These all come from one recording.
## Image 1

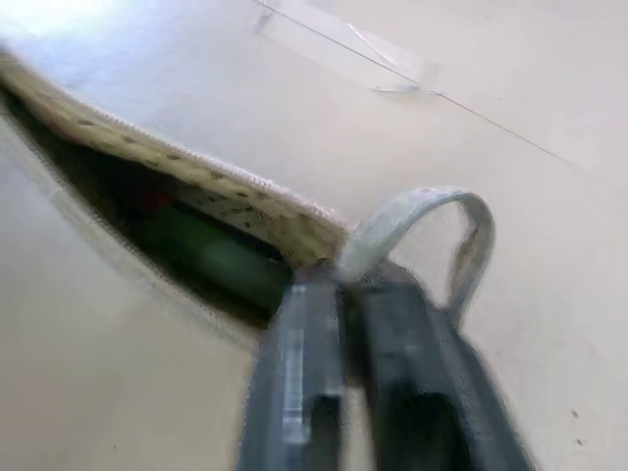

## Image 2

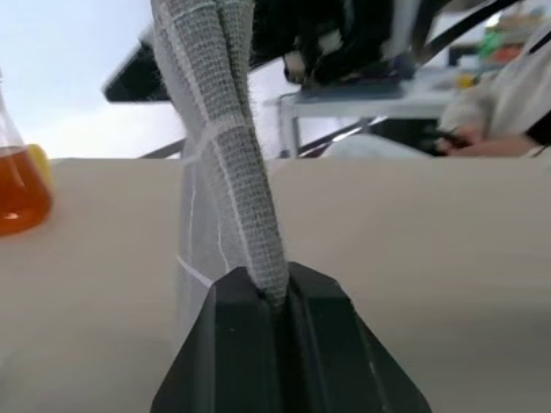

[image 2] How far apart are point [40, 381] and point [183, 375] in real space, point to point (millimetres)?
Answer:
about 248 millimetres
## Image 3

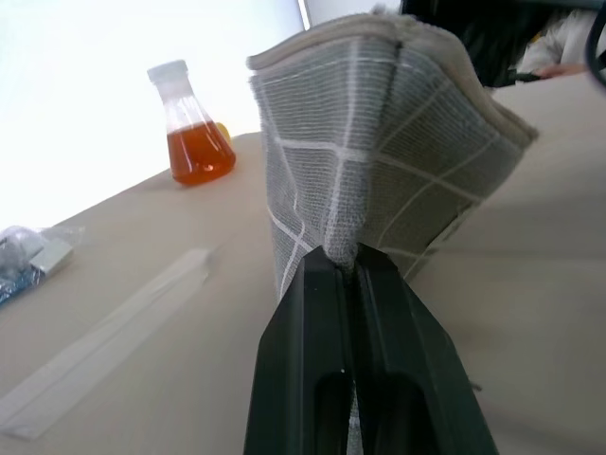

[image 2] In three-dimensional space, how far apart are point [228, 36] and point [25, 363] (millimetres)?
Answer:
about 270 millimetres
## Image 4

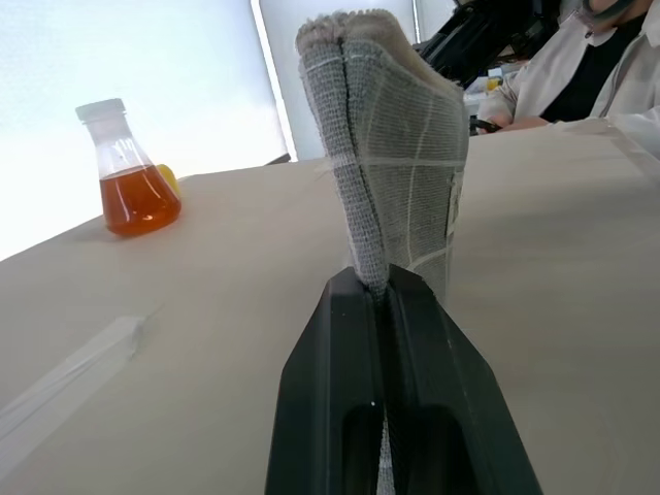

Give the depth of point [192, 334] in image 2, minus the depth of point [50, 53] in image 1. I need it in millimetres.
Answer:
-250 millimetres
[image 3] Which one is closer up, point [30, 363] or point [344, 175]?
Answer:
point [344, 175]
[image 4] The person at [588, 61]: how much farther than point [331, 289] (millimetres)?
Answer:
about 874 millimetres
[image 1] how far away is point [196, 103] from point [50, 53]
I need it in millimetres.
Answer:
about 149 millimetres
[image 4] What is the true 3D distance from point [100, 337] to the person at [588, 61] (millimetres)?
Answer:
about 1138 millimetres
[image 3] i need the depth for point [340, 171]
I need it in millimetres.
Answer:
about 82 millimetres
